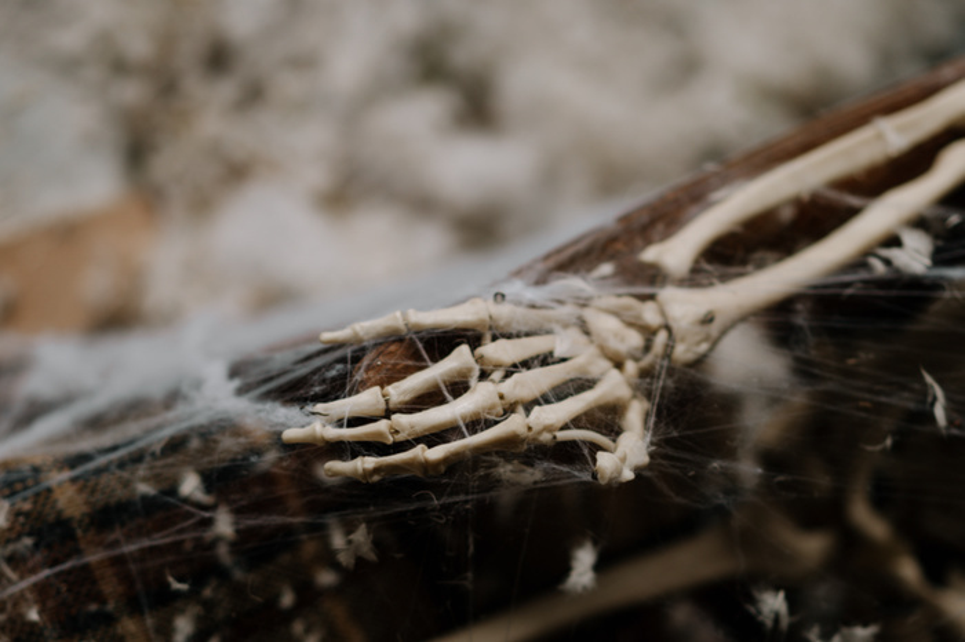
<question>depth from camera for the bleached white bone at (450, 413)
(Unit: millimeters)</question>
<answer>271 mm from the camera.</answer>
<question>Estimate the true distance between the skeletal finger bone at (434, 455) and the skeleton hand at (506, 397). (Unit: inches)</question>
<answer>About 1.5 in, straight-line.</answer>
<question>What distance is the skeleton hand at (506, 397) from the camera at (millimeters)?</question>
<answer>Maybe 280 mm.</answer>
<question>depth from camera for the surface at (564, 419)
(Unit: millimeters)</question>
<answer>Around 283 mm.</answer>
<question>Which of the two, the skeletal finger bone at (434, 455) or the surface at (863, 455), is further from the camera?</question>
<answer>The surface at (863, 455) is further.</answer>
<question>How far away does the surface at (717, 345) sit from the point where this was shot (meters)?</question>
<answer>Its depth is about 0.333 m.</answer>
